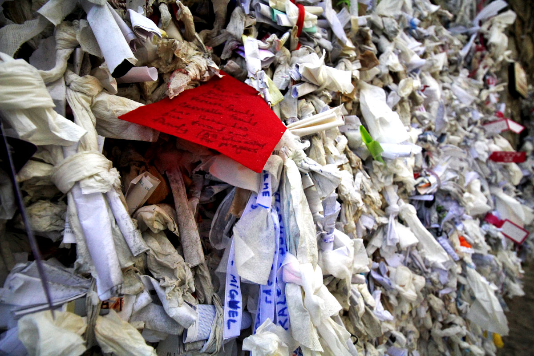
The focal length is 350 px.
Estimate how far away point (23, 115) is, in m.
0.194
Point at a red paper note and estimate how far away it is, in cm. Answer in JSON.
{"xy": [218, 119], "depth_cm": 25.6}
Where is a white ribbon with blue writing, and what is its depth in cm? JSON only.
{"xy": [274, 283], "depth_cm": 25.1}
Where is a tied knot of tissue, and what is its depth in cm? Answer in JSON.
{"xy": [86, 173], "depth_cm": 20.7}
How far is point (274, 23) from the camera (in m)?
0.328
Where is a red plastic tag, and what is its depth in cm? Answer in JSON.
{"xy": [508, 157], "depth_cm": 62.2}
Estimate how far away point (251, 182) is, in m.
0.257
